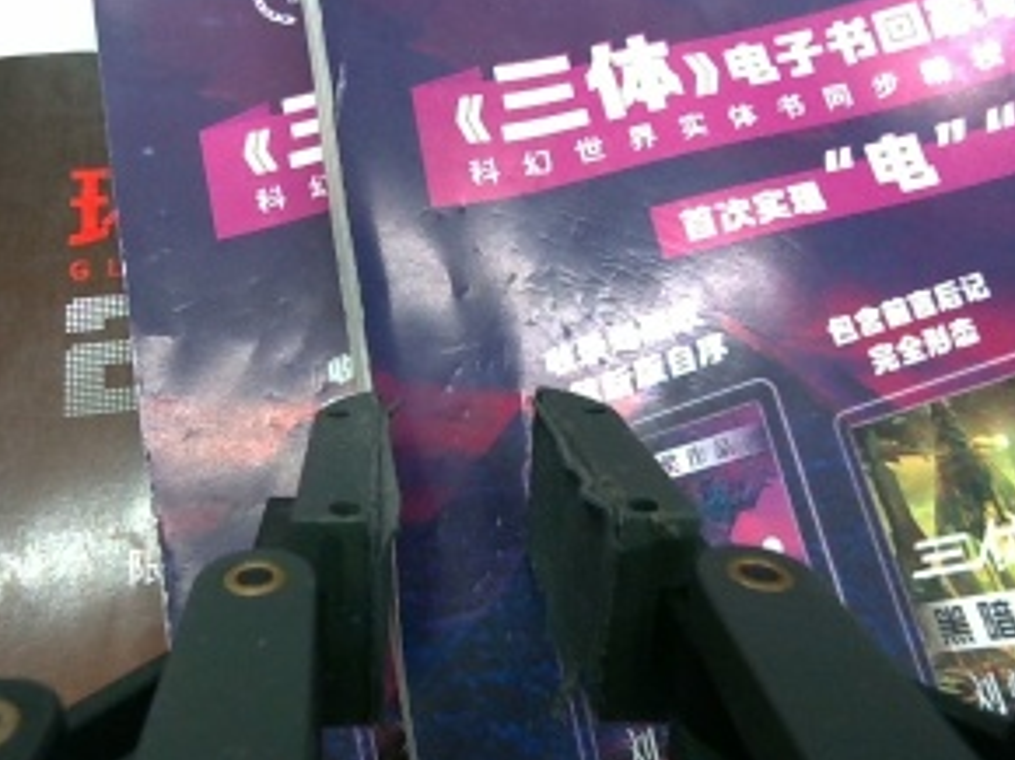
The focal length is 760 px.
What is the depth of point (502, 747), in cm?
9.0
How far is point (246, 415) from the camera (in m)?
0.103
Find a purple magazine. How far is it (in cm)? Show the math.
Location: (246, 358)
Edge pixels: (130, 305), (336, 290)
Span in the image = sqrt((336 - 130)^2 + (305 - 290)^2) = 207 px
Actual span: about 3.0 cm
Depth = focal length * actual span / span in the image = 760 * 3.0 / 207 = 11.0 cm
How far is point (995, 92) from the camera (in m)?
0.137
